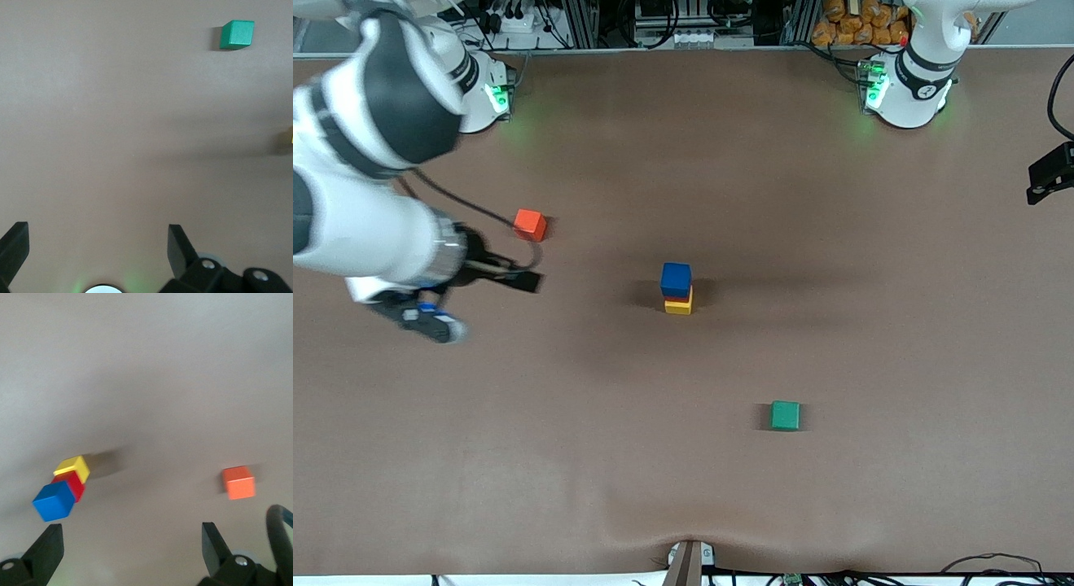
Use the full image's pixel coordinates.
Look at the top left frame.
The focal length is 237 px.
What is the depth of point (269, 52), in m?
0.56
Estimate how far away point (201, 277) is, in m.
0.10
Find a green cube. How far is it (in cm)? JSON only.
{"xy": [236, 33], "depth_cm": 51.0}
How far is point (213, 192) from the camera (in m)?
0.64
